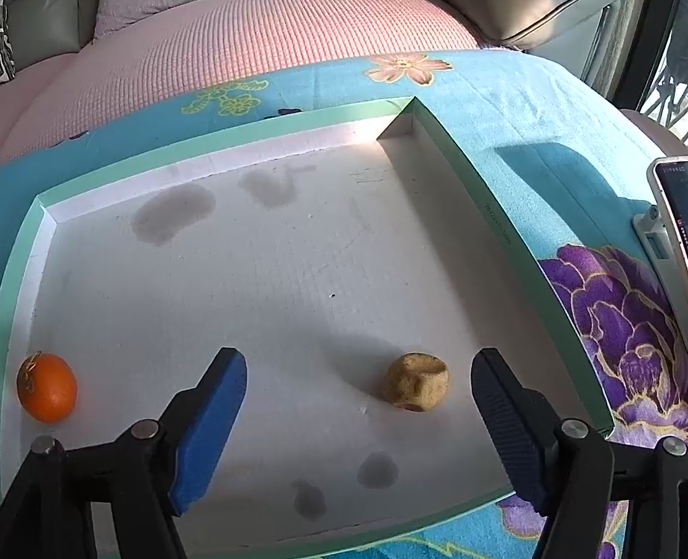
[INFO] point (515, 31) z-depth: 36.9 centimeters.
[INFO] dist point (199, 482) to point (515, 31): 53.0 centimeters.
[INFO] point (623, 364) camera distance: 15.1 centimeters.
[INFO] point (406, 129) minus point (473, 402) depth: 9.8 centimeters.
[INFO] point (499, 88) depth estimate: 29.4 centimeters.
